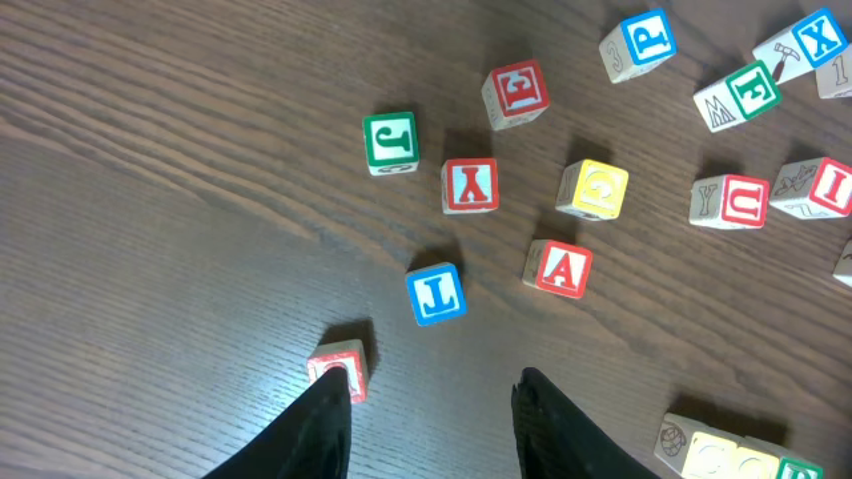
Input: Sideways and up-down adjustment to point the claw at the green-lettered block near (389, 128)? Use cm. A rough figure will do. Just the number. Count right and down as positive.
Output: (-2, -2)
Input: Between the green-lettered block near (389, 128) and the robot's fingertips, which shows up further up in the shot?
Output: the green-lettered block near (389, 128)
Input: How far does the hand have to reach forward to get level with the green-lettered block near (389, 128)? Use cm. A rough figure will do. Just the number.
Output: 18
